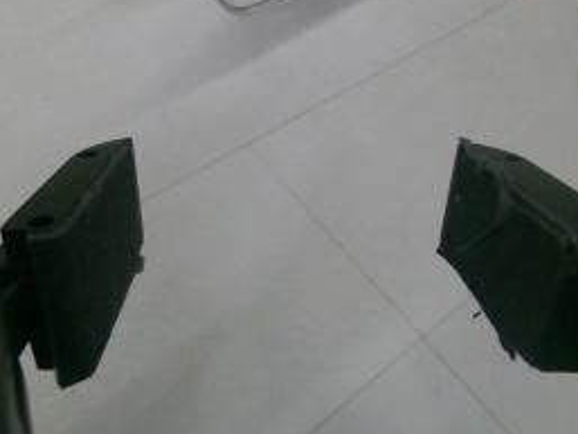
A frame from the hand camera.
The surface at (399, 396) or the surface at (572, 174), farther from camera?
the surface at (572, 174)
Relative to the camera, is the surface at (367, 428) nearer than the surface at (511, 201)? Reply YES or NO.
NO
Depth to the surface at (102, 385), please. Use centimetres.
13.5 cm
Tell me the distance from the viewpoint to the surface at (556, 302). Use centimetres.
8.3 cm
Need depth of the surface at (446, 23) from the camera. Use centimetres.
23.4 cm
